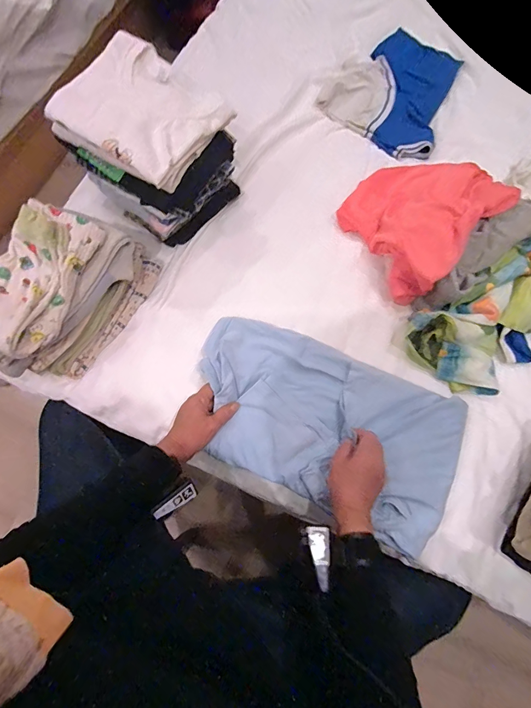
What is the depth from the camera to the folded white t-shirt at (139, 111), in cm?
56.5
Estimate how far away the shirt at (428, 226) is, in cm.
65.3
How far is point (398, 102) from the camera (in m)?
0.813
